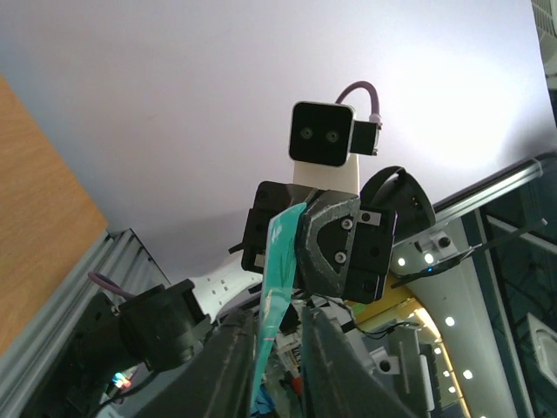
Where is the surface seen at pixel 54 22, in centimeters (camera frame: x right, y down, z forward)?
(-35.1, -29.2, 53.5)

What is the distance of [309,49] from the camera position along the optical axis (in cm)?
61.7

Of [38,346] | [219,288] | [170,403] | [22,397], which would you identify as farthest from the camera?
[219,288]

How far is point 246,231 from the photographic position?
0.25 meters

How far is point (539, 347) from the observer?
301.6cm

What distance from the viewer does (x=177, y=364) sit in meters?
0.36

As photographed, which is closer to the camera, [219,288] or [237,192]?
[219,288]

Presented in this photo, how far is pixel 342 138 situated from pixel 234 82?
438 mm

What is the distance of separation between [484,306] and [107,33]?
409.5cm

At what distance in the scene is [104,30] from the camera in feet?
1.81

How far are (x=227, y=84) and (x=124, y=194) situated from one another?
0.930 feet

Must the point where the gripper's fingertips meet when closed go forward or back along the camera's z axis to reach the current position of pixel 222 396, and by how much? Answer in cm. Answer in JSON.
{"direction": "back", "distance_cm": 4.1}

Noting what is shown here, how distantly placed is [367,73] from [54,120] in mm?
571

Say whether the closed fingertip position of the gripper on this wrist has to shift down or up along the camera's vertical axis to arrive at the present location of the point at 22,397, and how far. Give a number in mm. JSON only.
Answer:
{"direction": "down", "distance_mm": 141}

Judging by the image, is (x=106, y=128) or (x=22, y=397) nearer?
(x=22, y=397)

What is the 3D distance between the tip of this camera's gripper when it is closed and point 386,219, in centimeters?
15.9

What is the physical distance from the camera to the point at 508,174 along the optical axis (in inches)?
30.23

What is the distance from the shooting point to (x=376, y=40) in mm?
633

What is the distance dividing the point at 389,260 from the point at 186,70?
513mm

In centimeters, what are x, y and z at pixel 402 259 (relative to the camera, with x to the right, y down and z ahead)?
(28.6, 11.9, 76.6)

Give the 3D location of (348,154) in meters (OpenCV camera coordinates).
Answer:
(0.050, -0.036, 0.235)

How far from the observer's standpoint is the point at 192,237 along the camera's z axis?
70.4 centimetres

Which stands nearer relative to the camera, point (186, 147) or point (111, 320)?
point (111, 320)

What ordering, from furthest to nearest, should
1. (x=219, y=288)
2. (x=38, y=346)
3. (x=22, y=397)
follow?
1. (x=219, y=288)
2. (x=38, y=346)
3. (x=22, y=397)

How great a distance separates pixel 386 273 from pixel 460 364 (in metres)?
4.43

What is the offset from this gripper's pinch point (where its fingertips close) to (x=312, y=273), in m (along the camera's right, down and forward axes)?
(0.018, 0.001, 0.079)

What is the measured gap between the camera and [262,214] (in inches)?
9.69
